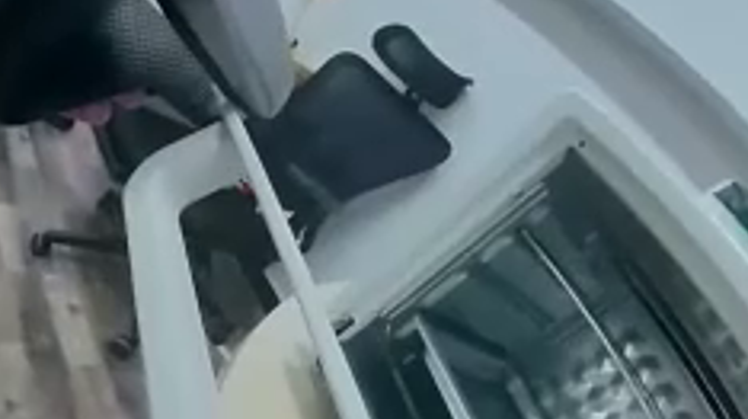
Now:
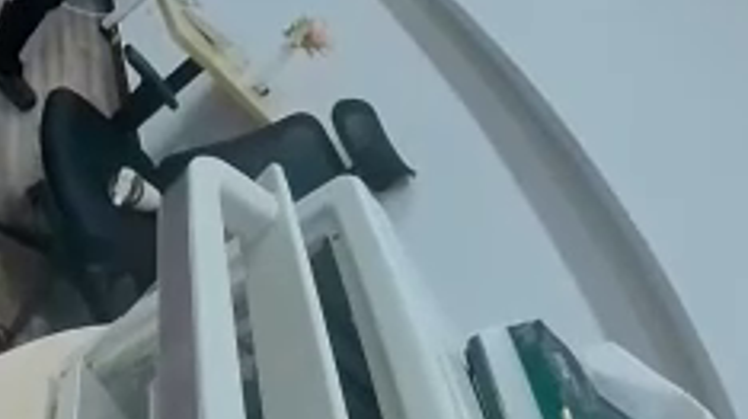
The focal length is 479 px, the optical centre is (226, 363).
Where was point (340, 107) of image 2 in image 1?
[379, 36]
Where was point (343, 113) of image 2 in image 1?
[383, 42]
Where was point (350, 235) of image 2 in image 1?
[599, 137]
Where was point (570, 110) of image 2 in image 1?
out of view
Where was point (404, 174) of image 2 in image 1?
[462, 85]
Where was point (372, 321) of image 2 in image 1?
[656, 206]
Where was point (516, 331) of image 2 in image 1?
[721, 195]
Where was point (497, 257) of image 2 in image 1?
hidden
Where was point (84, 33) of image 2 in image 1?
hidden
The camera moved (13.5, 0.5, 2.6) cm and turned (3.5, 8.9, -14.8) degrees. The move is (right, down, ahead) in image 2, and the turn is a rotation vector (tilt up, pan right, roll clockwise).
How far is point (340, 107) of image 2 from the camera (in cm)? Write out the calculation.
In image 1: (379, 36)
Lens distortion: too large to triangulate
Depth ≈ 138.2 cm
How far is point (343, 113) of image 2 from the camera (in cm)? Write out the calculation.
In image 1: (383, 42)
Lens distortion: too large to triangulate
Depth ≈ 137.4 cm
